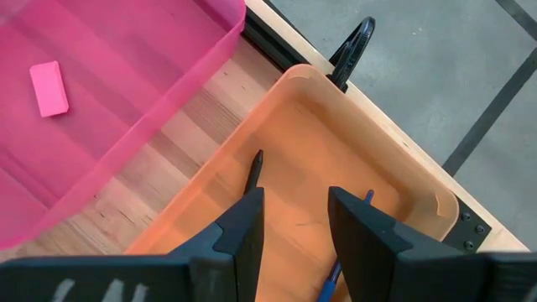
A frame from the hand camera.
### The pink eraser near (49,88) and the black pen near (252,172): distance? Tell me briefly.
About 20.2 cm, straight-line.

### Tell me the actual length of the pink eraser. Tell me briefly.
I'd guess 4.9 cm.

